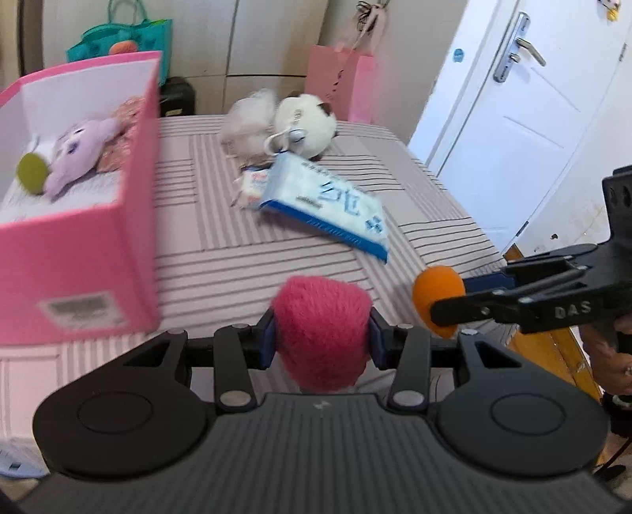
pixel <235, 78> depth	0.963 metres
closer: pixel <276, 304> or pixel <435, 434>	Pixel <435, 434>
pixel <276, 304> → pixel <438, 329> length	0.114 metres
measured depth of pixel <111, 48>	0.498 metres
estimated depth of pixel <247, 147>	0.308 metres
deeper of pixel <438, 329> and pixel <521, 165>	Pixel <521, 165>
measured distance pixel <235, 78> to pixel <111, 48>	0.530 metres
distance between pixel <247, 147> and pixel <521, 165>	1.016 metres
